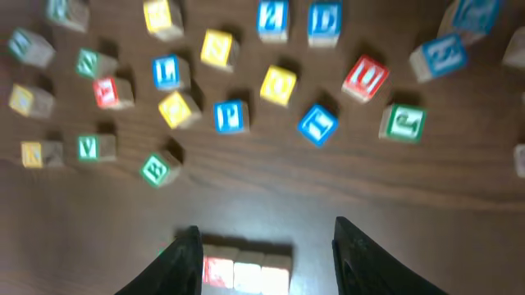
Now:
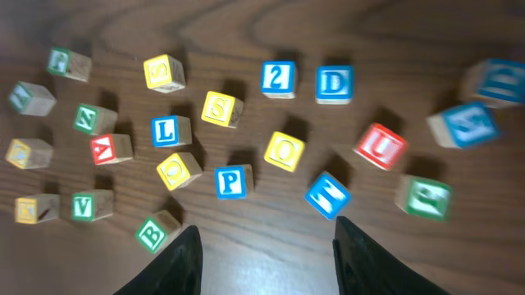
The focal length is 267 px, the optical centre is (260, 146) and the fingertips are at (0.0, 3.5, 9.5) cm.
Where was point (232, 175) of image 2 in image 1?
[230, 110]
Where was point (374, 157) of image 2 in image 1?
[360, 88]
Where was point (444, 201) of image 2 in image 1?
[419, 125]
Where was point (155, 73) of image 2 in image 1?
[155, 15]
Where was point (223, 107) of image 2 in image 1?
[221, 46]
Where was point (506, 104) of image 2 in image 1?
[476, 36]
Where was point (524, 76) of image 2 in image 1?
[494, 8]
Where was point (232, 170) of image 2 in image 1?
[230, 104]
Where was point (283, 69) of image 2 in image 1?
[277, 8]
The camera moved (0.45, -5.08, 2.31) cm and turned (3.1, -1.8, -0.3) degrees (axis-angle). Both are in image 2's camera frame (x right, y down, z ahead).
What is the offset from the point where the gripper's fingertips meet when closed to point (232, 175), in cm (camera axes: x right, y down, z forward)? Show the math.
In image 1: (230, 110)
Lens distortion: small
Without the rotation = (230, 110) rotated by (-3.1, 1.8, 0.3) degrees = (239, 125)
Disparity in y = 125 - 175 = -50 px
Pixels from centre = 125 - 146 = -21 px
Depth = (focal length * move down - pixels from centre * move ahead) / disparity = (267 * (-5.08) - (-21) * 2.31) / (-50) = (-1356.36 - (-48.51)) / (-50) = -1307.85 / (-50) = 26.2 cm
Right of the camera = (x - centre x) * depth / focal length = (232 - 260) * 26.2 / 267 = -2.7 cm
Down from the camera = (y - centre y) * depth / focal length = (175 - 146) * 26.2 / 267 = 2.8 cm
From the fingertips = (right, down, depth) - fingertips = (-2.7, 2.8, 26.2) - (0.0, 3.5, 9.5) = (-2.7, -0.7, 16.7) cm
Is that point where the fingertips would close? no
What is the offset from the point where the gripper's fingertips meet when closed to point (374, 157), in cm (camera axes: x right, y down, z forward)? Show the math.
In image 1: (360, 88)
Lens distortion: small
Without the rotation = (360, 88) rotated by (-3.1, 1.8, 0.3) degrees = (369, 103)
Disparity in y = 103 - 157 = -54 px
Pixels from centre = 103 - 146 = -43 px
Depth = (focal length * move down - pixels from centre * move ahead) / disparity = (267 * (-5.08) - (-43) * 2.31) / (-54) = (-1356.36 - (-99.33)) / (-54) = -1257.03 / (-54) = 23.3 cm
Right of the camera = (x - centre x) * depth / focal length = (374 - 260) * 23.3 / 267 = 9.9 cm
Down from the camera = (y - centre y) * depth / focal length = (157 - 146) * 23.3 / 267 = 1.0 cm
From the fingertips = (right, down, depth) - fingertips = (9.9, 1.0, 23.3) - (0.0, 3.5, 9.5) = (9.9, -2.5, 13.8) cm
Is that point where the fingertips would close? no
